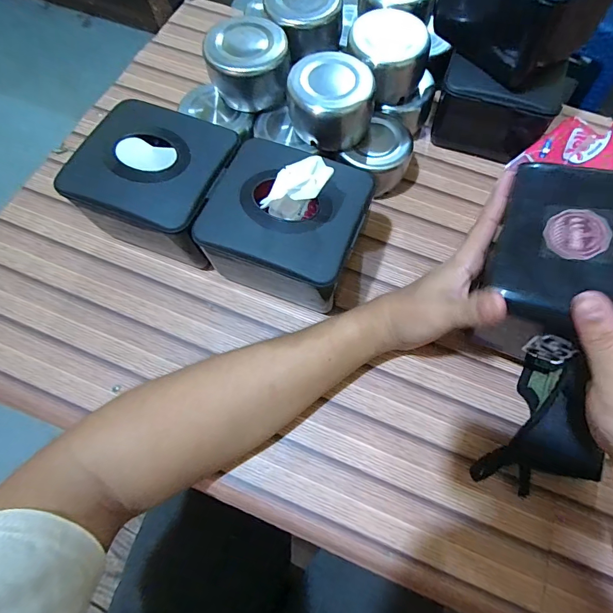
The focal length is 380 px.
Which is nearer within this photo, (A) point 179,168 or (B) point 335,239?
(B) point 335,239

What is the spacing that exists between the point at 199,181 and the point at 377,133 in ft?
0.61

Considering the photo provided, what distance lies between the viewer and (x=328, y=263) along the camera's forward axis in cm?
29.6

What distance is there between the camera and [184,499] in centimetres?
48.8

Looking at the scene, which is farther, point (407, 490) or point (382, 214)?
point (382, 214)

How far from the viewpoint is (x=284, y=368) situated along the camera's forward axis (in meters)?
0.30

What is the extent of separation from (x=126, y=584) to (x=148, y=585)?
0.04 metres

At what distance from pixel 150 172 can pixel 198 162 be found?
3.9 centimetres

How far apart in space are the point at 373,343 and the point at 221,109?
295 millimetres

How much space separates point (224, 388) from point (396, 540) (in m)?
0.18

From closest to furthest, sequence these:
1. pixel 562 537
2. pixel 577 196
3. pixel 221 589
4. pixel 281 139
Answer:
pixel 577 196 < pixel 562 537 < pixel 281 139 < pixel 221 589

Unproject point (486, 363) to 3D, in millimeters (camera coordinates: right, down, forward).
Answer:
(172, 53, 348)

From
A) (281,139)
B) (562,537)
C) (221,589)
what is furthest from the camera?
(221,589)

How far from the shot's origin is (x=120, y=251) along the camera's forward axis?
0.41 m

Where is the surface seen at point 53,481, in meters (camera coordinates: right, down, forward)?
(-0.155, 0.107, 0.262)

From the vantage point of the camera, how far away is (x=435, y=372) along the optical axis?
348 mm

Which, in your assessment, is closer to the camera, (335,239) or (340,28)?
(335,239)

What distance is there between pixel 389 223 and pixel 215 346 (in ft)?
0.71

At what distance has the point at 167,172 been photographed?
325 mm

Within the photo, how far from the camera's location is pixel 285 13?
0.38m

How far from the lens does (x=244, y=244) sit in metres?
0.30

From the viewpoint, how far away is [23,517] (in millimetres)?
234

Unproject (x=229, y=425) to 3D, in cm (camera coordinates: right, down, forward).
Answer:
(-5.4, 8.5, 28.8)
